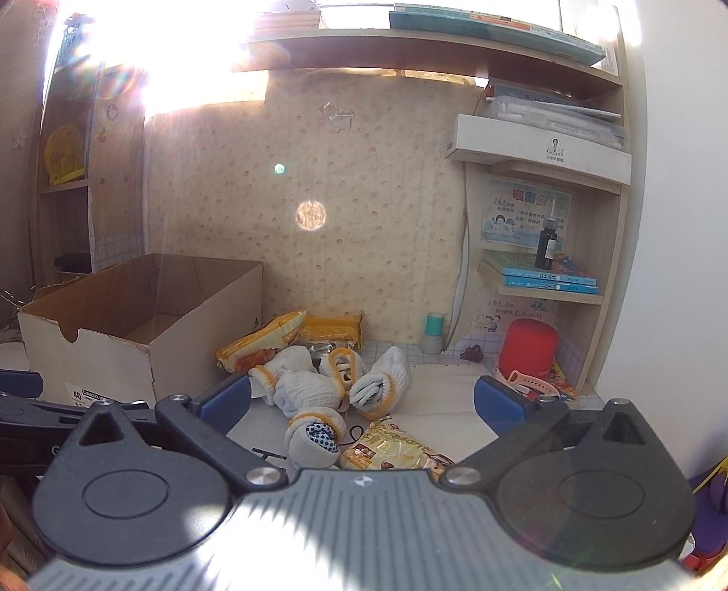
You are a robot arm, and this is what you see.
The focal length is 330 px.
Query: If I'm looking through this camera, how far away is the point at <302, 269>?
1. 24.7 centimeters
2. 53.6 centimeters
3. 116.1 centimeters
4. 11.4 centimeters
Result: 2
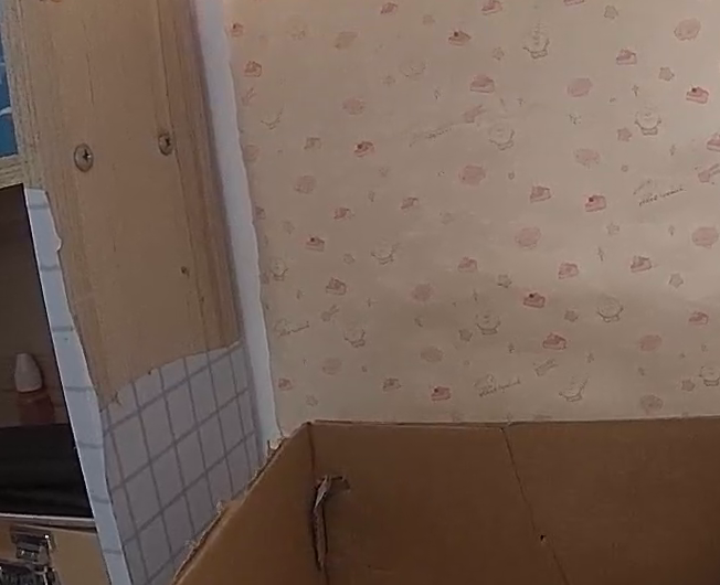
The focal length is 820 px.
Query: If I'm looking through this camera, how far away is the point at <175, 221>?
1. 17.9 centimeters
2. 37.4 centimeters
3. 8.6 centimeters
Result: 2
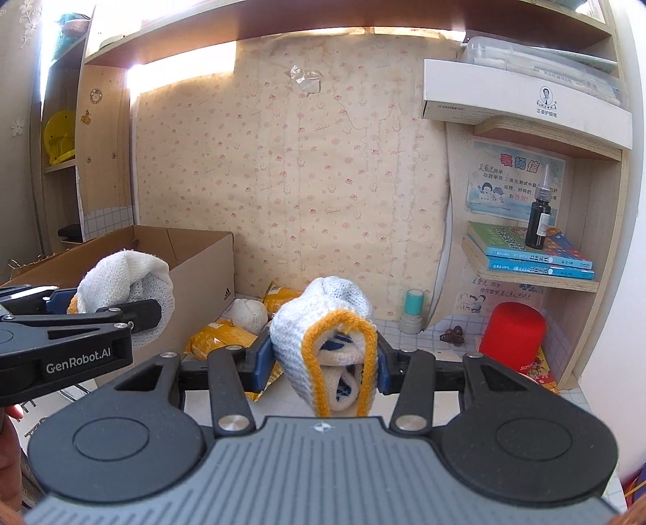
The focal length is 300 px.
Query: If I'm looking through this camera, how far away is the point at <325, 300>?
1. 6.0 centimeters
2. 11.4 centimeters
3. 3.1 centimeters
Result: 2
